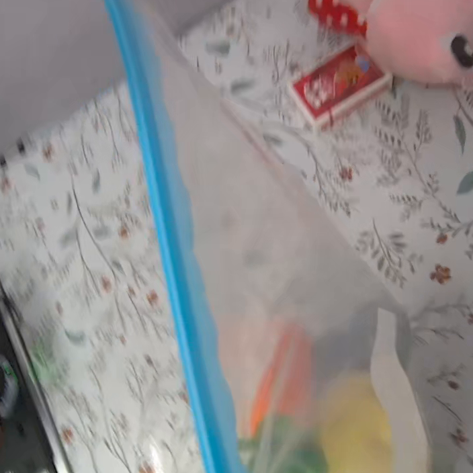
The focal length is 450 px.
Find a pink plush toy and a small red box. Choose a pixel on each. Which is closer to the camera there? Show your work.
Pink plush toy: at (418, 13), depth ≈ 37.6 cm
Small red box: at (346, 80), depth ≈ 45.0 cm
Depths: 37.6 < 45.0
Answer: pink plush toy
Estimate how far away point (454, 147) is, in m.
0.425
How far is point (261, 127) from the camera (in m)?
0.483
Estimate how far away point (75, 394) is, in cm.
45.2
